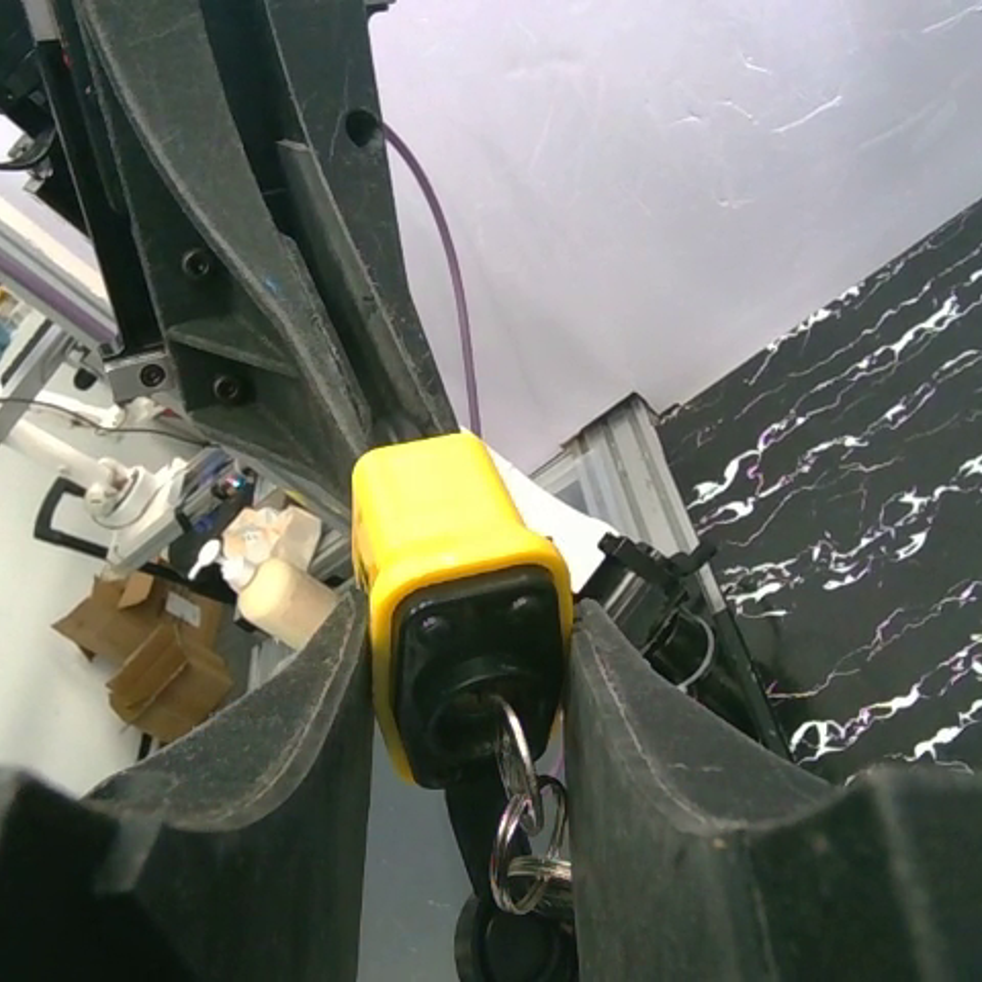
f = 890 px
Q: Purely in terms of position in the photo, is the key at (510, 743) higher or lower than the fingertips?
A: Lower.
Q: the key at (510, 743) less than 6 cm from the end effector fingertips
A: Yes.
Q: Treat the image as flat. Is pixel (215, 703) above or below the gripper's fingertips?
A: Below.
